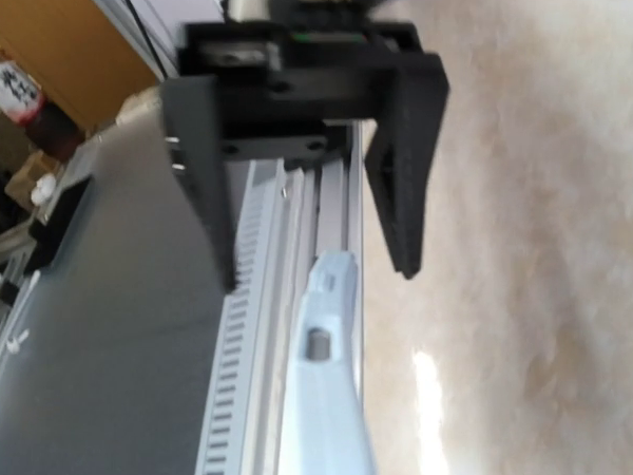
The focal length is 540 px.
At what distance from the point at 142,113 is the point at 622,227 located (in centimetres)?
71.4

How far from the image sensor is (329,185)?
0.482 m

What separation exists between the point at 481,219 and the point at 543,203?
0.045 metres

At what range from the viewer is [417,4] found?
608 millimetres

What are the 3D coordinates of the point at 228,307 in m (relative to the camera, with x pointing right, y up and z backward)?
(-0.074, -0.059, -0.448)

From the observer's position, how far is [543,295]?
0.315m

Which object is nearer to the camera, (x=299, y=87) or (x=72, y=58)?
(x=299, y=87)

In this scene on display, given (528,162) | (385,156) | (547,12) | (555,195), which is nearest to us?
(385,156)

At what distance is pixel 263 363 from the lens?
391 millimetres

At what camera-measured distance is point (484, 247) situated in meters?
0.359

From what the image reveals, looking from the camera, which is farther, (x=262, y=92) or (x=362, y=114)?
(x=362, y=114)

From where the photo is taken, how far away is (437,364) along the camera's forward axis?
32.5 centimetres

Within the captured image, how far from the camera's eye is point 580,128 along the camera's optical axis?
1.234 ft

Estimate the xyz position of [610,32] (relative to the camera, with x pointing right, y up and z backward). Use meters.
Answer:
(0.257, 0.180, -0.419)

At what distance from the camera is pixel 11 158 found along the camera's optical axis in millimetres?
2991

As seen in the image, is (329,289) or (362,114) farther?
(362,114)

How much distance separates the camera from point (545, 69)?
43.1 centimetres

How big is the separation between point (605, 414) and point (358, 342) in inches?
6.49

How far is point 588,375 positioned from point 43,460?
0.457 m

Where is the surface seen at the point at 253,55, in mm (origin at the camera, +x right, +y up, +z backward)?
(-25, 72, -206)

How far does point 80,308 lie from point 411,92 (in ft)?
1.608

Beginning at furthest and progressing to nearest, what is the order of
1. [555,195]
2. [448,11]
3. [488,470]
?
[448,11], [555,195], [488,470]

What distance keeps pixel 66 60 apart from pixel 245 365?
4.482 feet
